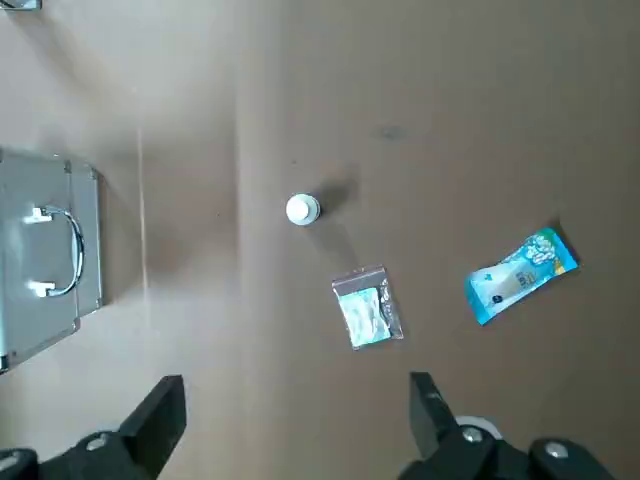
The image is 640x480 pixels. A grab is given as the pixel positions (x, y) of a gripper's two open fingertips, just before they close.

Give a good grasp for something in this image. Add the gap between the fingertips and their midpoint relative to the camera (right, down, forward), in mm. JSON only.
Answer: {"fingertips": [[299, 187], [304, 230]], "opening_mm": 64, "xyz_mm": [-29, -48, 577]}

